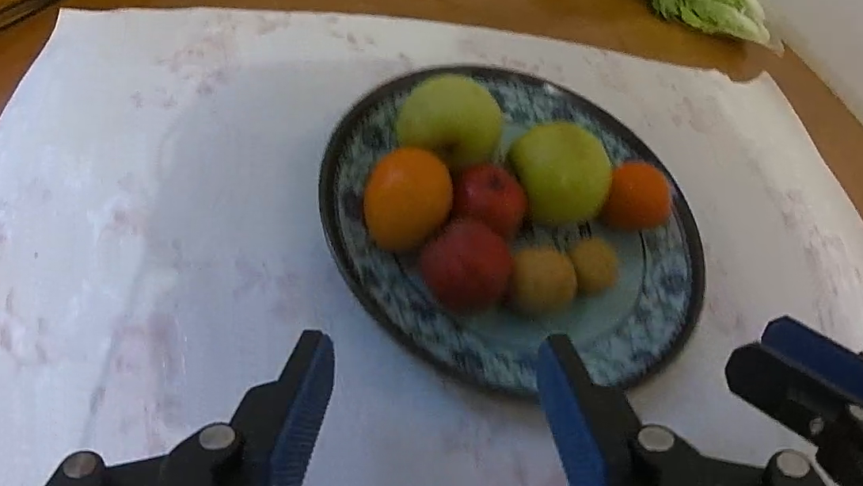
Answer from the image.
Find the true width of the red apple at 467,265. 0.031 meters.
Checking: how far is the blue patterned plate from my camera right now? 0.187 meters.
What's the minimum gripper opening that fits around the orange at 410,182? 0.032 meters.
Estimate the camera's range to the orange at 410,182. 0.172 meters.
